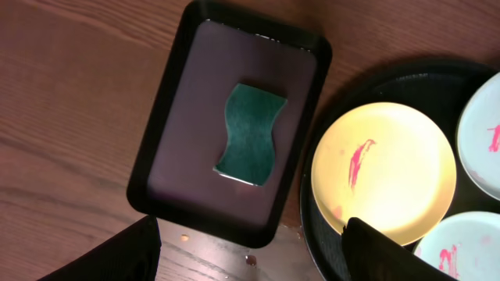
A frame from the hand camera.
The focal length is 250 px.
Determine whether the gripper lies to the right or left of the yellow plate at (384, 170) in image coordinates. Answer: left
Tell me: right or left, which direction moves the gripper away from the black tray at (433, 85)? Answer: left
In the wrist camera's frame, what's the left/right, up/down and forward/back translation from the yellow plate at (384, 170) to the sponge at (254, 106)? Answer: 6.9 in to the left, then 3.2 in up, then 1.0 in back
For the yellow plate at (384, 170) to reach the black tray at (433, 85), which vertical direction in the image does it need to move? Answer: up
